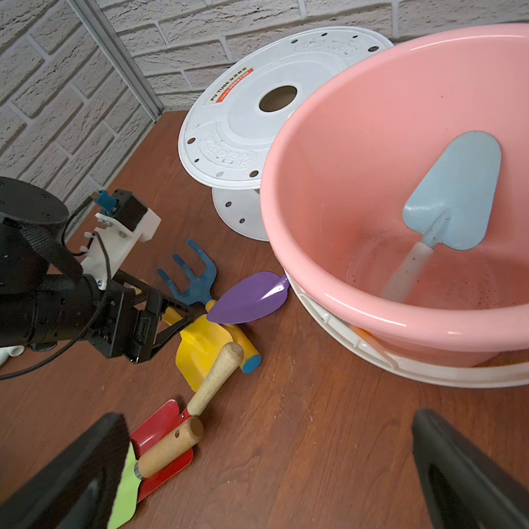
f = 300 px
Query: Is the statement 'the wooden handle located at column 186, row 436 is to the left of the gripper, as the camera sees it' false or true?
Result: true
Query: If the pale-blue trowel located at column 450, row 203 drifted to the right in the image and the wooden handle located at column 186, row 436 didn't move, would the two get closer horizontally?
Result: no
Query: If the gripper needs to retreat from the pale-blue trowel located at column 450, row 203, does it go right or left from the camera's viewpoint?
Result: left
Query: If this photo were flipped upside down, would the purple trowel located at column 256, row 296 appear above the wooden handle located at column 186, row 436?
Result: no
